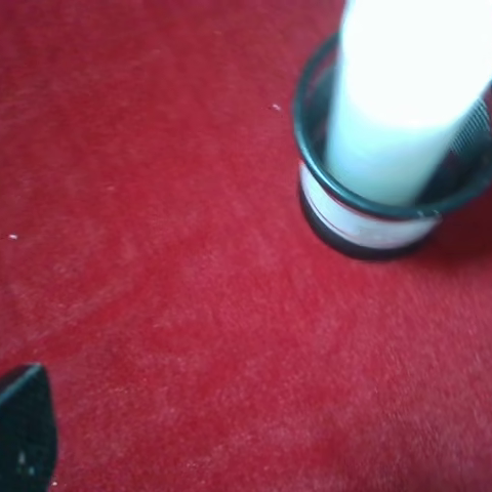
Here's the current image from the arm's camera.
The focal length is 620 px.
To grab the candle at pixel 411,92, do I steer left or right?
Right, that's it.

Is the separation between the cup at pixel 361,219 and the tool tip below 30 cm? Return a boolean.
true

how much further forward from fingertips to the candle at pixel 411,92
Around 9.9 cm to go.

